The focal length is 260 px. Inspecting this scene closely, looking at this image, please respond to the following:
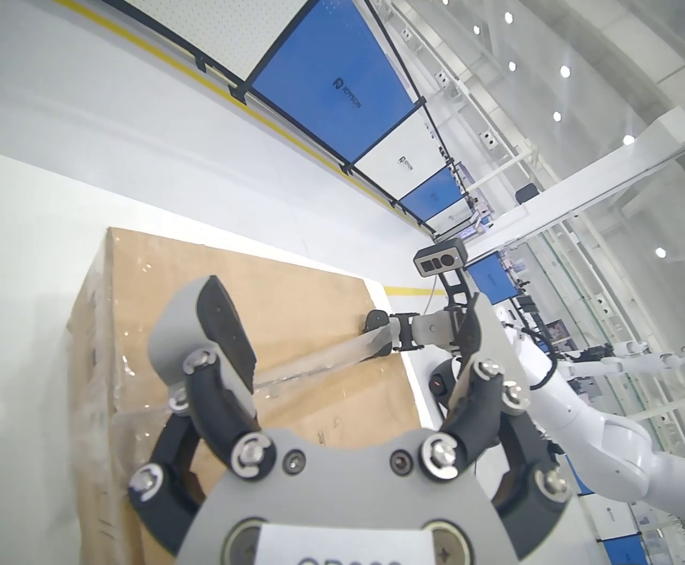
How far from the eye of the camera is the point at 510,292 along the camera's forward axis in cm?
483.6

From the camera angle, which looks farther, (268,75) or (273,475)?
(268,75)

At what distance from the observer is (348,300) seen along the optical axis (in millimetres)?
347

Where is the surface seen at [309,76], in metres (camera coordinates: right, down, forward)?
(-0.314, -1.668, 1.997)

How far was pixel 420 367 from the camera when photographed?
2.274 metres

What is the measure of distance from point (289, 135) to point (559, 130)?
17.668 ft

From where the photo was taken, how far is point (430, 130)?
9.200 ft

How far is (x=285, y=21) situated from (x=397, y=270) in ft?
7.511

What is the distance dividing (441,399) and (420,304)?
1155mm

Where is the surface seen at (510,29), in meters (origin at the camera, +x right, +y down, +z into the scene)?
(3.143, -4.912, 4.462)

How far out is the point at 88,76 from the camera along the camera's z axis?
1078 millimetres

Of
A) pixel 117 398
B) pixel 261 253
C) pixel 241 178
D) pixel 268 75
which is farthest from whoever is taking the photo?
pixel 268 75

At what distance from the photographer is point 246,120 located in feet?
6.288

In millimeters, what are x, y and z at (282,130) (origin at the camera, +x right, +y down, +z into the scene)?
(-590, -1378, 2266)

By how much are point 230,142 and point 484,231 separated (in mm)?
4774

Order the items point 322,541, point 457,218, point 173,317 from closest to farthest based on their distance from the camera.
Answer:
1. point 322,541
2. point 173,317
3. point 457,218

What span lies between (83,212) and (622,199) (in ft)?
22.225

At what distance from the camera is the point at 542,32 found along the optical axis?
403.9cm

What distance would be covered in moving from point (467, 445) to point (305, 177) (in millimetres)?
2389

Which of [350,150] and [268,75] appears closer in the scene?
[268,75]

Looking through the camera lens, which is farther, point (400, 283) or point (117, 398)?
point (400, 283)

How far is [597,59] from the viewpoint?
3.515m

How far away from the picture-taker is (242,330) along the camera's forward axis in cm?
11.4
